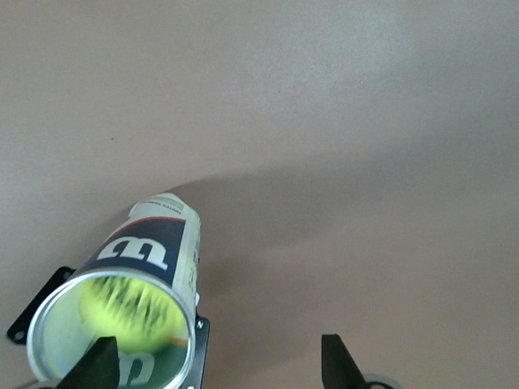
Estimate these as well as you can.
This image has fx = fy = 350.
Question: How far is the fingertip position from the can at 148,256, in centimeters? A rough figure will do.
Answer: 5 centimeters

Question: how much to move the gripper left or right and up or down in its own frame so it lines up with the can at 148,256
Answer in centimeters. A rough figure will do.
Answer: 4 centimeters to the left / 4 centimeters up

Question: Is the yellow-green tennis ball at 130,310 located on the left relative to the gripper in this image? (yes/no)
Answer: yes

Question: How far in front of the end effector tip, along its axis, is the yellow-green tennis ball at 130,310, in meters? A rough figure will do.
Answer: 0.02 meters

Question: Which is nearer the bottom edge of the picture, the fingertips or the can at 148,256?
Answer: the fingertips

